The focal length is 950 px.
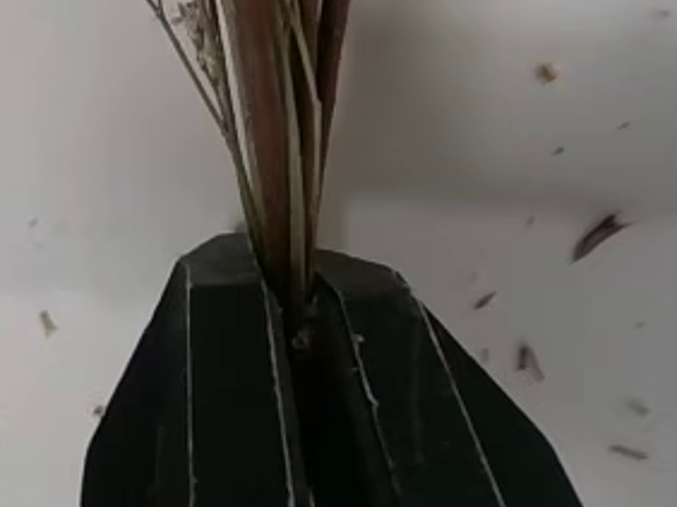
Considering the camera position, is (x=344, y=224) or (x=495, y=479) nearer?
(x=495, y=479)

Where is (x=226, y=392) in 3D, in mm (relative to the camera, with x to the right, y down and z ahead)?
(-8, 10, 72)

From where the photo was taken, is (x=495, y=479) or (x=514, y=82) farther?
(x=514, y=82)

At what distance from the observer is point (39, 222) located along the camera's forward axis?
0.108 metres

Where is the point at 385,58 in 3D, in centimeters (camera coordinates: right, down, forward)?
(0.5, -2.2, 10.5)

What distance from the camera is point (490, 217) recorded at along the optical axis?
11.1 centimetres

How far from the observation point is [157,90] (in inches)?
4.08

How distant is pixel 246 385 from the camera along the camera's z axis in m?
0.073

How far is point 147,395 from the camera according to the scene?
7.2 cm

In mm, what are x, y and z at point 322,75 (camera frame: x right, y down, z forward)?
(-1, -16, 86)

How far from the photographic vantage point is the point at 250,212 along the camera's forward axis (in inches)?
3.52

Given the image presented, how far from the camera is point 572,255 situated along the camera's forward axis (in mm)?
112

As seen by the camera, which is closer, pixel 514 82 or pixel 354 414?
pixel 354 414

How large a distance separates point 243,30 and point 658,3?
5.1 cm

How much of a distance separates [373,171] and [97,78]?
3.3 centimetres

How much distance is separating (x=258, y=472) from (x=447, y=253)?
5.1 cm

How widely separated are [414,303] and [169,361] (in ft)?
0.075

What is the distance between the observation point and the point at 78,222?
0.108 m

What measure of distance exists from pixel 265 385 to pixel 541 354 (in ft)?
0.166

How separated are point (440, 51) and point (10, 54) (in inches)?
1.89

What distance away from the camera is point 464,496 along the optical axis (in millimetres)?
69
